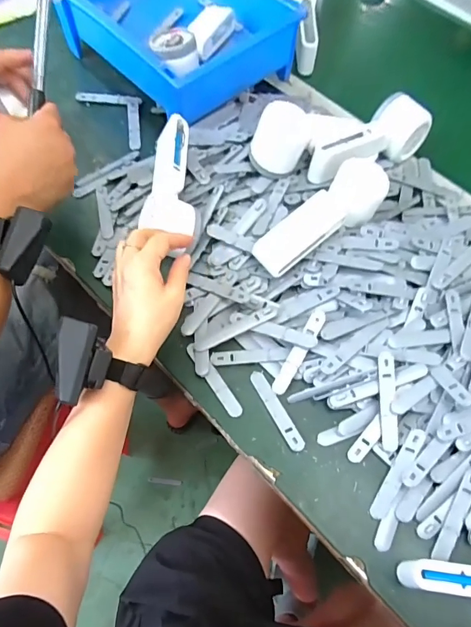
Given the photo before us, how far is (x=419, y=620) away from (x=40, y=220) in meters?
0.513

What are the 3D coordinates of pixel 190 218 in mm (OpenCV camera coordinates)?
(-52, -92, 490)

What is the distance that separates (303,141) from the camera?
55.2 cm

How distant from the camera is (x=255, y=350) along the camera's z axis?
0.445 m

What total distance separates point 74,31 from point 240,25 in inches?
9.67

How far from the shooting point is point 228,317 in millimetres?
463

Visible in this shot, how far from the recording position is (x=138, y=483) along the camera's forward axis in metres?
1.038

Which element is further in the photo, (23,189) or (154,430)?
(154,430)

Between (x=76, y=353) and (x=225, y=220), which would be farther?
(x=225, y=220)

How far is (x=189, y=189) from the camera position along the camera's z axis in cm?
54.4

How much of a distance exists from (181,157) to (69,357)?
301mm

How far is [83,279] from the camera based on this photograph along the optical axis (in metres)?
0.500

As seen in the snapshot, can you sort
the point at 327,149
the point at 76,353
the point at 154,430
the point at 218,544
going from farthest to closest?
1. the point at 154,430
2. the point at 327,149
3. the point at 218,544
4. the point at 76,353

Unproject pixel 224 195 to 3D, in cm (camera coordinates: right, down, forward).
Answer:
(-1.6, -12.5, 54.0)

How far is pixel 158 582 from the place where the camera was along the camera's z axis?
427 mm

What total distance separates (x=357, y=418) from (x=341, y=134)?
0.348 m

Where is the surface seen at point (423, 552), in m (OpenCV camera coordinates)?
(0.170, 0.219, 0.331)

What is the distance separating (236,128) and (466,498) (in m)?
0.514

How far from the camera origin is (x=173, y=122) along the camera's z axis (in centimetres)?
55.0

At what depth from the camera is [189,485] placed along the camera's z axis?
1039mm

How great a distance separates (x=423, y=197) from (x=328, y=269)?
200 millimetres

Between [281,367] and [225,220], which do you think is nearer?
[281,367]

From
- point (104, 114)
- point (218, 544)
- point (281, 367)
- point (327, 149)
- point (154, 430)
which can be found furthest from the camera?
point (154, 430)
